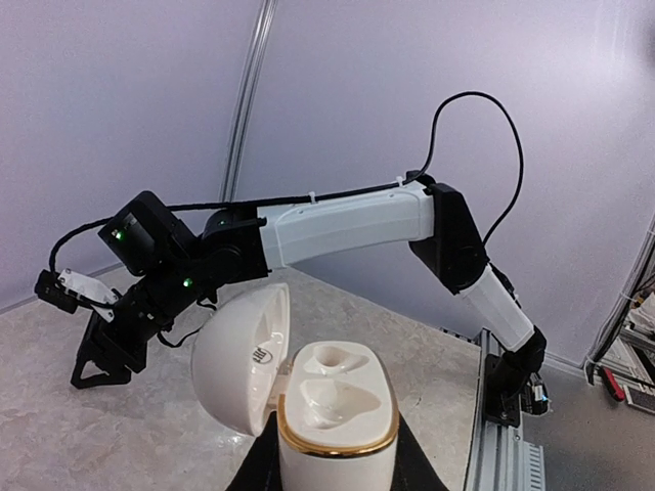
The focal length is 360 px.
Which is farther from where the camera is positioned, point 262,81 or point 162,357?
point 262,81

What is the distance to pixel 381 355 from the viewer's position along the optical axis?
0.613m

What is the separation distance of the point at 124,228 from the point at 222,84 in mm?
601

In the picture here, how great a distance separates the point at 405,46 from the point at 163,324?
710 mm

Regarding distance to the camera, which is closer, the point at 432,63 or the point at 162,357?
the point at 162,357

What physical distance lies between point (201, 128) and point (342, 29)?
40.4 cm

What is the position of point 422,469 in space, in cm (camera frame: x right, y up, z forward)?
(1.9, -4.6, 6.3)

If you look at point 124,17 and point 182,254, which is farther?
point 124,17

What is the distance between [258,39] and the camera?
2.640 ft

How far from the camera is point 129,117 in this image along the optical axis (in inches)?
23.01

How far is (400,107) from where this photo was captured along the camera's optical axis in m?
0.738

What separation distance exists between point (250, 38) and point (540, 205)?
787 millimetres

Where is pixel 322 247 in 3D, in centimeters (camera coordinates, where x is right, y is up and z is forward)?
(-0.5, -0.1, 35.5)

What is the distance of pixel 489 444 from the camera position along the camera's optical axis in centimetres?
44.5

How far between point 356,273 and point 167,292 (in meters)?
0.587

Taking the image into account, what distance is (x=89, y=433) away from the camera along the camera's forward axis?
31.3 centimetres

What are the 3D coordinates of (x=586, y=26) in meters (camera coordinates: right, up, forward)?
(0.543, 0.463, 0.521)

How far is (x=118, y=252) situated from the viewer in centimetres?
31.8

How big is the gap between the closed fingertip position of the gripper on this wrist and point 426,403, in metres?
0.490

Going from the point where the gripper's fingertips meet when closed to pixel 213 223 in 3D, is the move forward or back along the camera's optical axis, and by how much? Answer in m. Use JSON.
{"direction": "forward", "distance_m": 0.262}

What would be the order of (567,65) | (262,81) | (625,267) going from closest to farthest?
(567,65) → (625,267) → (262,81)

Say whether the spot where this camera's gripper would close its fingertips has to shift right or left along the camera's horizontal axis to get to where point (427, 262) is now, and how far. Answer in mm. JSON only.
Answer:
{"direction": "right", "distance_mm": 109}

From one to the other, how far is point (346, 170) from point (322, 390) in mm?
783

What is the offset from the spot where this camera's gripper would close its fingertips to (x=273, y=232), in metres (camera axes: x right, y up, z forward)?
(-0.053, 0.064, 0.245)

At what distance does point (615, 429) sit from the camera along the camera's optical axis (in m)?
0.491

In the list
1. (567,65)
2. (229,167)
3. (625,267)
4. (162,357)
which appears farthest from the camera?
(229,167)

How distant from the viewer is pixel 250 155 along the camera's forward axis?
3.005 feet
